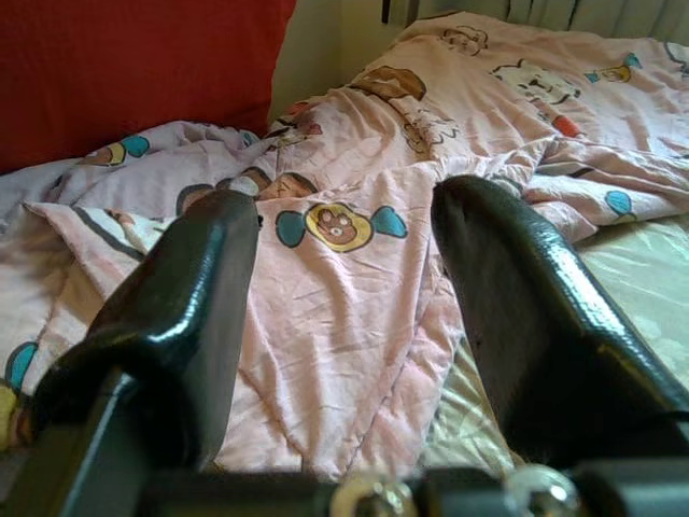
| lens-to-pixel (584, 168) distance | 631 mm |
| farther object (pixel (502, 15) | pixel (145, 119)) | Pixel (502, 15) |
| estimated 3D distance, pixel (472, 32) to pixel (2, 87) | 1000 mm |
